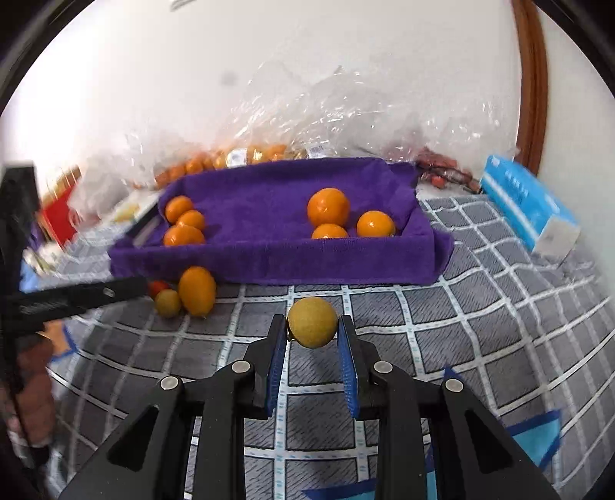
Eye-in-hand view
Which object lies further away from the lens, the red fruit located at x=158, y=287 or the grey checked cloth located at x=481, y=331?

red fruit

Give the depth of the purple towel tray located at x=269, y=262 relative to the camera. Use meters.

0.180

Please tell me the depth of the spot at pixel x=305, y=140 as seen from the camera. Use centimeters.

35.6

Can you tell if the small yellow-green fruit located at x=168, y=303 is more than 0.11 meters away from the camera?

yes

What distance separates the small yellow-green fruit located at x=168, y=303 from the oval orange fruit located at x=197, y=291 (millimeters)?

30

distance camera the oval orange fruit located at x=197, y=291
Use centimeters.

16.1

